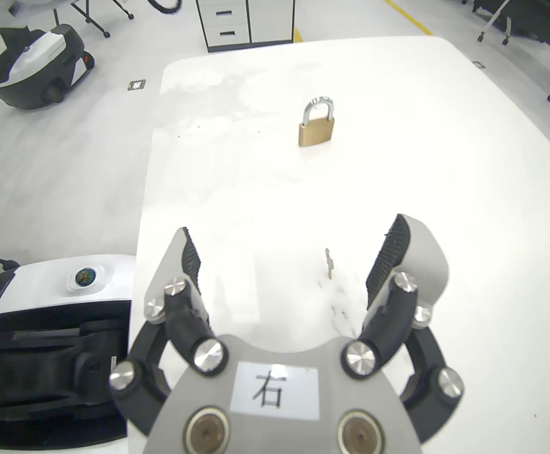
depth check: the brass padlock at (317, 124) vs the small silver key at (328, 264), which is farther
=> The brass padlock, by depth.
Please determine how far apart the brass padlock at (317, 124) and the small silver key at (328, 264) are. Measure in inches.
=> roughly 6.5 in
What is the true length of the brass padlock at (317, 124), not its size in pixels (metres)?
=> About 0.059 m.
